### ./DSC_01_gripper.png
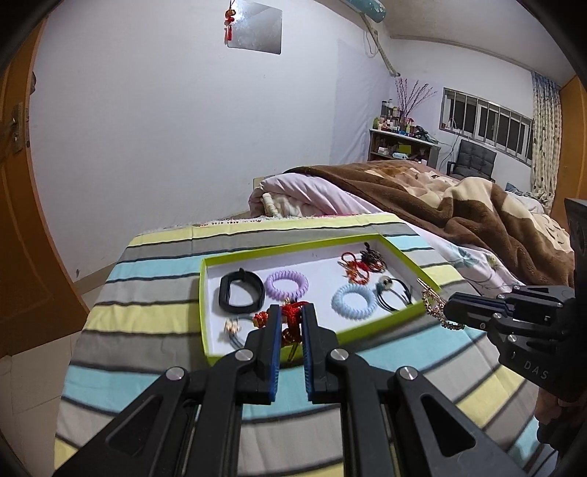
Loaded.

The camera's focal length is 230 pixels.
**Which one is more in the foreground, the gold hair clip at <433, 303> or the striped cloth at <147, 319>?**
the gold hair clip

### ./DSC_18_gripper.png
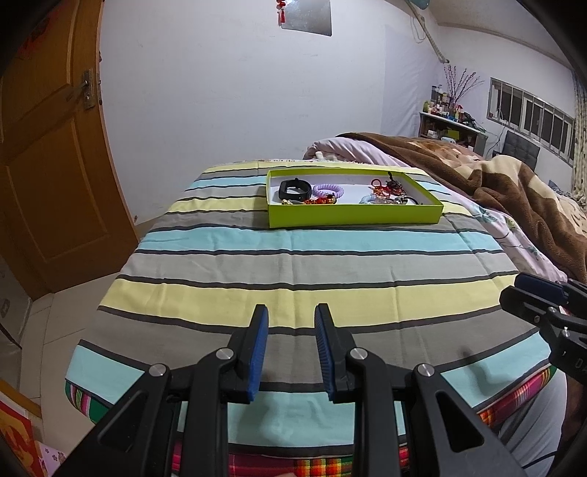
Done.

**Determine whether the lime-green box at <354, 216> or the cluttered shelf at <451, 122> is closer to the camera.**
the lime-green box

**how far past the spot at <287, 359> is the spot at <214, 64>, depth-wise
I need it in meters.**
0.703 metres

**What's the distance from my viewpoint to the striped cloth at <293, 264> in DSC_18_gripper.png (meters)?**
0.245 metres

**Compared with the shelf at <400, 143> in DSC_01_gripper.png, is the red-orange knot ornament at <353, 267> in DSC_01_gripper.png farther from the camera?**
no

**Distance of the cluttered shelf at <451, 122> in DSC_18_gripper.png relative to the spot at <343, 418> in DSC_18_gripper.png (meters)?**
2.603 metres

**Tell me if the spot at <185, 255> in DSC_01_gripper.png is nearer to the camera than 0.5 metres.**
yes

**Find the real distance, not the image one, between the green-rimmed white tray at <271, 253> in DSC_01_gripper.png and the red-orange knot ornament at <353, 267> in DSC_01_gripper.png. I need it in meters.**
0.121 metres

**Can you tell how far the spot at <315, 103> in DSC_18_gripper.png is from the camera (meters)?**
1.286 metres

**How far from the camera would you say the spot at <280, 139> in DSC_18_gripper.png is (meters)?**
1.334 metres

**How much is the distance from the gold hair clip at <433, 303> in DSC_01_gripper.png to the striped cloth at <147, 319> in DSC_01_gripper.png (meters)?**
0.299 metres

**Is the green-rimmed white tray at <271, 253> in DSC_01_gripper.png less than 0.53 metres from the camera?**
yes

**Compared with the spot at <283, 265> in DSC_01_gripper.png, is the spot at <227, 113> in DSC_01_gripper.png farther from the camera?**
yes

